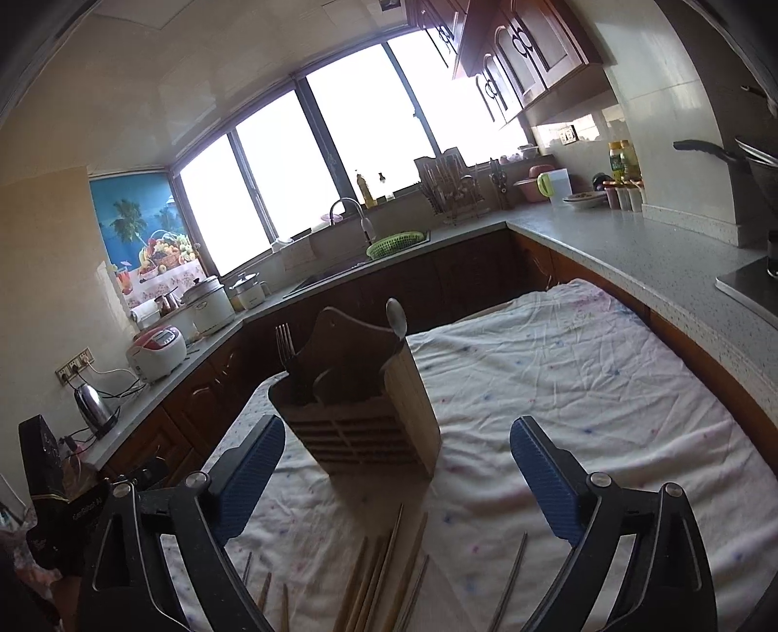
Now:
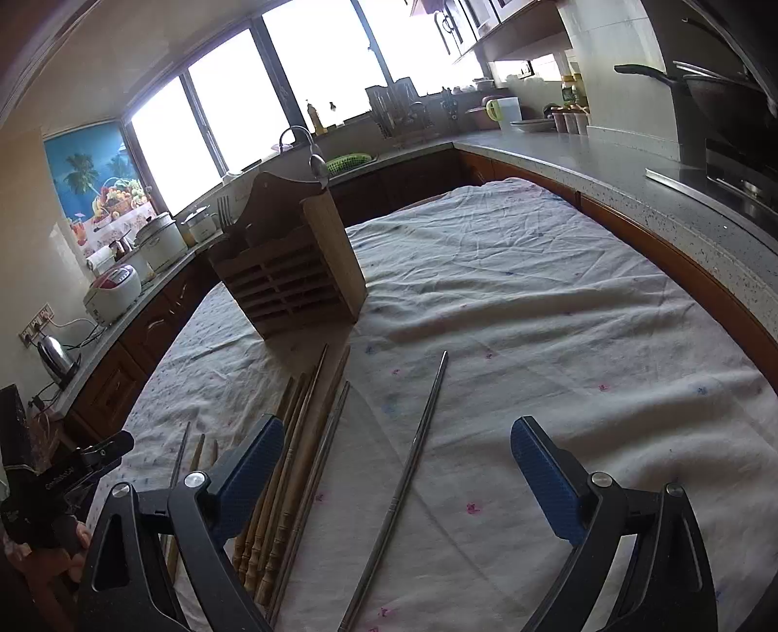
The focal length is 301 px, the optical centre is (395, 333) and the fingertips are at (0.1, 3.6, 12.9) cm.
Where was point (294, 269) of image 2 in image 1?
[369, 431]
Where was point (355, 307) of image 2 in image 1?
[431, 464]
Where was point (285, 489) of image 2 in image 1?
out of view
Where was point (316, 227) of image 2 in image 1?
[397, 397]
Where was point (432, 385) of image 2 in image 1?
[511, 567]
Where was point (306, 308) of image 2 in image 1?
[378, 463]
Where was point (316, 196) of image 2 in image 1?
[395, 355]
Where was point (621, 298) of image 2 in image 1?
[690, 462]
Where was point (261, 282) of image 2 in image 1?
[331, 434]
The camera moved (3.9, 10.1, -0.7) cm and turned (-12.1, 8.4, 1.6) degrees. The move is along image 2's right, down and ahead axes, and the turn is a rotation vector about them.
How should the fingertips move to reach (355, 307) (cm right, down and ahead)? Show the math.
Match in image 1: (431, 464)
Lens distortion: too large to triangulate
Estimated depth ≈ 32.4 cm
Right of the camera = (x − centre x) × depth / focal length = (355 − 395) × 32.4 / 301 = -4.3 cm
Down from the camera = (y − centre y) × depth / focal length = (307 − 333) × 32.4 / 301 = -2.8 cm
Offset = (right, down, depth) − fingertips = (-4.3, -2.8, 32.4) − (0.1, 3.6, 12.9) = (-4.4, -6.4, 19.5) cm
Is that point where the fingertips would close? no
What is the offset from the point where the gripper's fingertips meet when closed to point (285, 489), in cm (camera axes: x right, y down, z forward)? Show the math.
Match in image 1: out of view, so can't triangulate
Estimated depth ≈ 18.6 cm
Right of the camera ≈ -8.0 cm
Down from the camera ≈ 11.3 cm
Offset = (right, down, depth) − fingertips = (-8.0, 11.3, 18.6) − (0.1, 3.6, 12.9) = (-8.1, 7.7, 5.7) cm
Is that point where the fingertips would close? no
